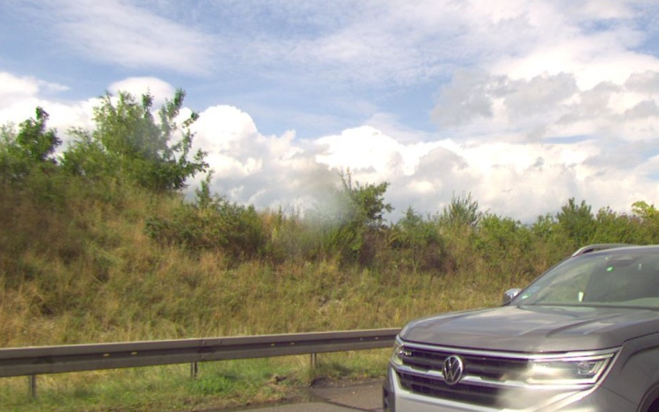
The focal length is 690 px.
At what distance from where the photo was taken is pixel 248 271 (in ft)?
59.3

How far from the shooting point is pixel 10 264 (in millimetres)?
13657

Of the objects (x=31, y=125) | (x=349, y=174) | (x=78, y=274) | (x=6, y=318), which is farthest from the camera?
(x=349, y=174)

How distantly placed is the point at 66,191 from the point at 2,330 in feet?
18.8

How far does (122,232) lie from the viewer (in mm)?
16954

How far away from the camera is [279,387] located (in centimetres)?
943

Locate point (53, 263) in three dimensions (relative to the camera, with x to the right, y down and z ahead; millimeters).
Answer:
(-5462, 1144, 14308)

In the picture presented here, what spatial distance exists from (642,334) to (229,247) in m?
16.0

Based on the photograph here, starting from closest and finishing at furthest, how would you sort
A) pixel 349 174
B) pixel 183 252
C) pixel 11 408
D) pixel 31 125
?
1. pixel 11 408
2. pixel 183 252
3. pixel 31 125
4. pixel 349 174

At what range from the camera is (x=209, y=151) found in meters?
21.7

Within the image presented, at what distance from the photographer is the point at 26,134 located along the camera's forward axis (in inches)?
734

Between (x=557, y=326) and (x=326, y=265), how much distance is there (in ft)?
54.3

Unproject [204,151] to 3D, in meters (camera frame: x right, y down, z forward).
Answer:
(-3.70, -1.53, 21.58)

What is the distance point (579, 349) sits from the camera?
10.9ft

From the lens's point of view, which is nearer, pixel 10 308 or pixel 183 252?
pixel 10 308

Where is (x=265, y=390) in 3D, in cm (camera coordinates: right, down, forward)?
(-84, 234, 901)

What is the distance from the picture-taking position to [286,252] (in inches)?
759

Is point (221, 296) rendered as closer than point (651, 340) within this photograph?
No

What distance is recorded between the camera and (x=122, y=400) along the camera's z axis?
8079 mm

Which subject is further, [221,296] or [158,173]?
[158,173]

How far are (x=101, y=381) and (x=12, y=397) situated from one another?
143 centimetres

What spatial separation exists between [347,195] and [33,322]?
10.8 meters

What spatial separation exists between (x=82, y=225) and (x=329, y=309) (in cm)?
618
